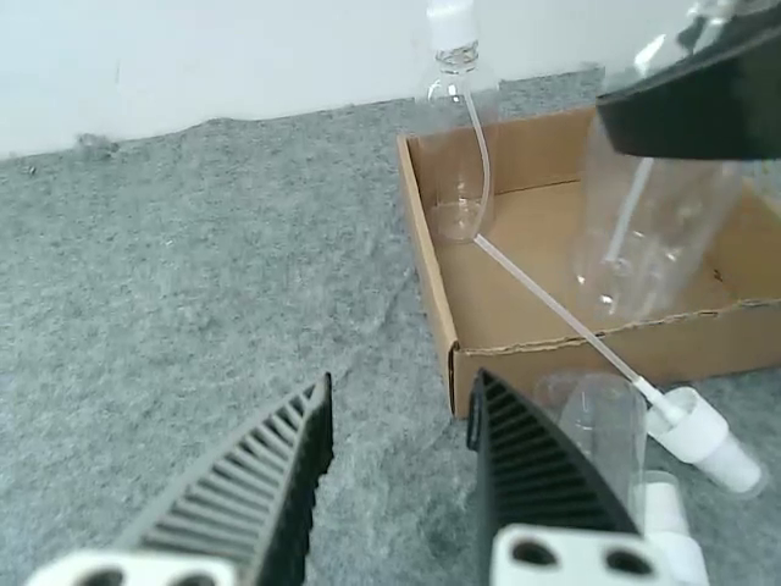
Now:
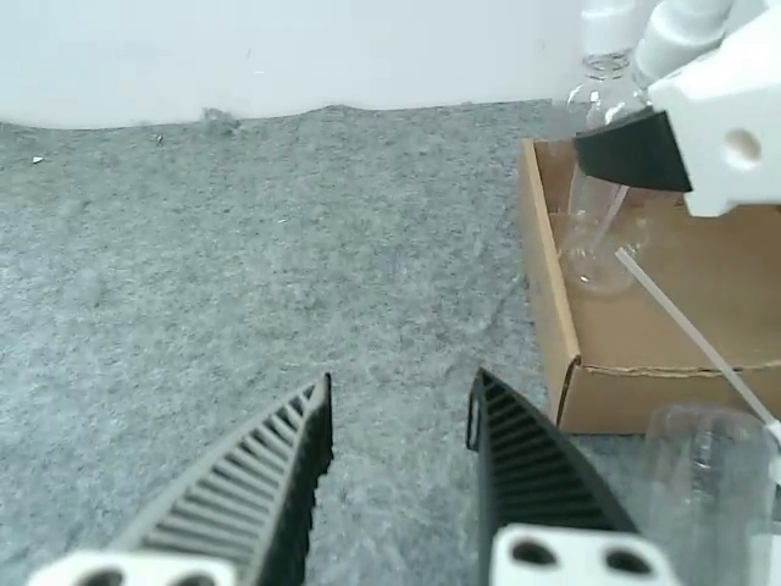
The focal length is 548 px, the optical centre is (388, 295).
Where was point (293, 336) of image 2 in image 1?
[188, 359]
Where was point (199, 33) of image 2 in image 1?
[61, 57]
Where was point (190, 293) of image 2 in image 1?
[76, 330]
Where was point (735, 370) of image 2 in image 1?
[597, 335]
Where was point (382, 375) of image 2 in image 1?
[282, 386]
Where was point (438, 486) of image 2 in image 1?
[344, 488]
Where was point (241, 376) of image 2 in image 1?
[136, 409]
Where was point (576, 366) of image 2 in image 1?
[455, 352]
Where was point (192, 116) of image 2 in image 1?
[66, 143]
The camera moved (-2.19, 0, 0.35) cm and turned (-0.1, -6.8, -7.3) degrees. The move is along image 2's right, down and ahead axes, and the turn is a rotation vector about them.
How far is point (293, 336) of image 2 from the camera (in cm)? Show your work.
Match in image 1: (188, 359)
Lens distortion: small
Corrected for the turn = (188, 359) rotated by (0.1, 6.8, 7.3) degrees = (253, 335)
Disparity in x = 253 - 293 = -40 px
Pixels from centre = 253 - 388 = -135 px
Depth = (focal length * move right - pixels from centre * move ahead) / disparity = (548 * (-2.19) - (-135) * 0.35) / (-40) = (-1200.12 - (-47.25)) / (-40) = -1152.87 / (-40) = 28.8 cm
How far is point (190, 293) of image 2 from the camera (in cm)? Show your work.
Match in image 1: (76, 330)
Lens distortion: small
Corrected for the turn = (76, 330) rotated by (0.1, 6.8, 7.3) degrees = (155, 293)
Disparity in x = 155 - 190 = -35 px
Pixels from centre = 155 - 388 = -233 px
Depth = (focal length * move right - pixels from centre * move ahead) / disparity = (548 * (-2.19) - (-233) * 0.35) / (-35) = (-1200.12 - (-81.55)) / (-35) = -1118.57 / (-35) = 32.0 cm
